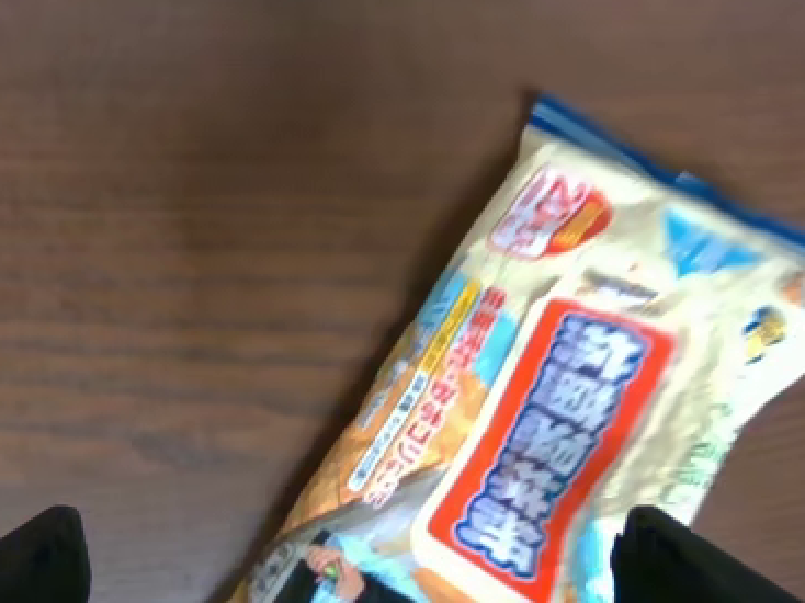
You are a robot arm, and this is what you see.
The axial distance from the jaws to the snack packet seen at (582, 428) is 9 cm.
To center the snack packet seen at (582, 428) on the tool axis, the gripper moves 7 cm to the right and 5 cm down.
